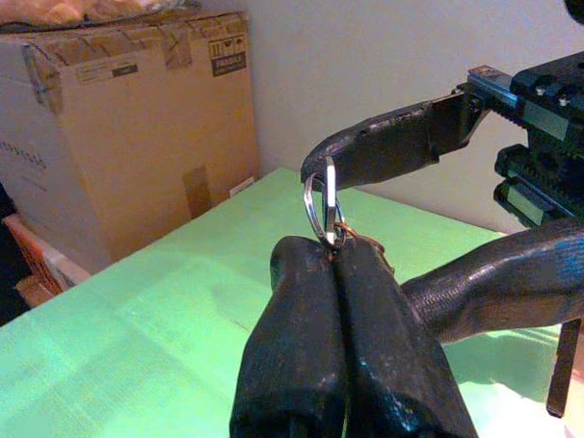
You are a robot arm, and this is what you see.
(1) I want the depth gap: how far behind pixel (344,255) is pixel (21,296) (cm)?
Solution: approximately 70.4 cm
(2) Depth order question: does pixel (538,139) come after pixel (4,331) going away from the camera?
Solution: no
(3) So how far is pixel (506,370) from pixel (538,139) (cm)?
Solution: approximately 27.3 cm
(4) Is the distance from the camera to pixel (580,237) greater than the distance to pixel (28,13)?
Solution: no
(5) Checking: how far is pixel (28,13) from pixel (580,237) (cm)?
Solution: approximately 60.7 cm
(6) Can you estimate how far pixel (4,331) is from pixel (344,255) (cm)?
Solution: approximately 44.4 cm
